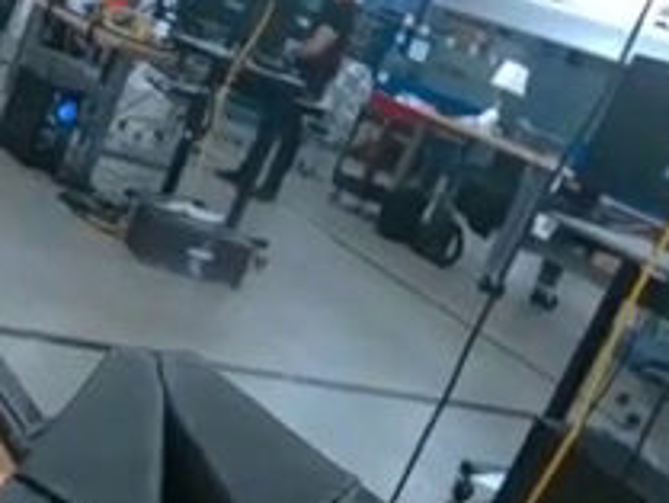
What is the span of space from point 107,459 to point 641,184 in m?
3.288

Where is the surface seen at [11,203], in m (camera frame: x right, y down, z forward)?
(-1.426, -0.211, 4.441)

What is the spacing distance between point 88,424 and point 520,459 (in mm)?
2716

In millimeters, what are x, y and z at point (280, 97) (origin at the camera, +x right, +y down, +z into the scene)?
(-271, -724, 4960)

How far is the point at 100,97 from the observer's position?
196.20 inches

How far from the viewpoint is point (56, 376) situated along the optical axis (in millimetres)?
3067

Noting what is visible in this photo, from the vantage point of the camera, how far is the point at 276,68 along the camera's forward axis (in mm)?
4949

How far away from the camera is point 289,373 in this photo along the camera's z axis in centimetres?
398.7

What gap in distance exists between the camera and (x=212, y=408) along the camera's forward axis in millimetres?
89

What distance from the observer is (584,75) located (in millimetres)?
5374

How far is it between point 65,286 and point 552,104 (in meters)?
2.723

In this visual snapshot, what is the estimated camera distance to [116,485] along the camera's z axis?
0.073 meters

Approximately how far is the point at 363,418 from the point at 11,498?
151.93 inches

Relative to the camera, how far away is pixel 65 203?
15.861ft

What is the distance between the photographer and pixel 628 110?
11.035 feet

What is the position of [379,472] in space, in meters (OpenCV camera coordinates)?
(0.119, 0.701, 3.478)
